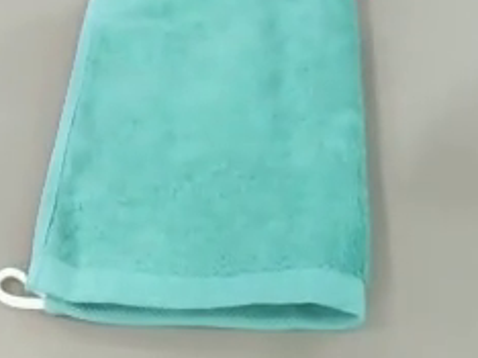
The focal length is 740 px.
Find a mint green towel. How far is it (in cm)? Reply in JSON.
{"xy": [205, 201], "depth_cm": 38.7}
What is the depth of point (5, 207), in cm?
39.1
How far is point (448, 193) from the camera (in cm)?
40.2
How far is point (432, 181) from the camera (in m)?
0.405
